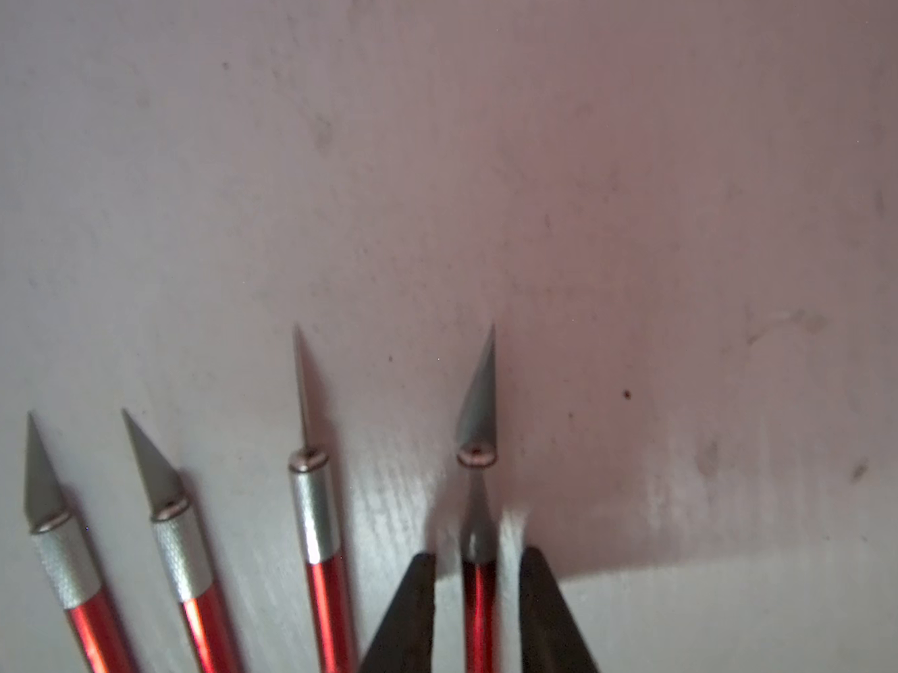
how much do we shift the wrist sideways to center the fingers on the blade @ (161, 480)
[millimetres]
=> Left by 72 millimetres.
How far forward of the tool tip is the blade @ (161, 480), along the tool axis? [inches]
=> 0.5 inches.
